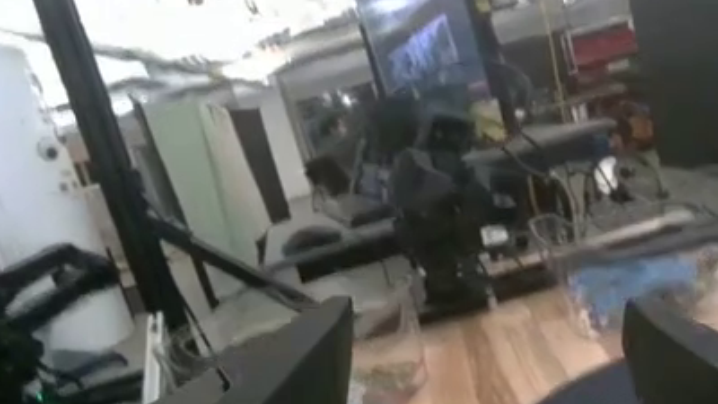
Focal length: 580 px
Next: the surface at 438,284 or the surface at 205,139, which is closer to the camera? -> surface at 438,284
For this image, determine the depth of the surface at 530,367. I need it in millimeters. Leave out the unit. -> 560
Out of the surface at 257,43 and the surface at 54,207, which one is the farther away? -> surface at 257,43
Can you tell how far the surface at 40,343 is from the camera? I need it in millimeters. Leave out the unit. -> 869
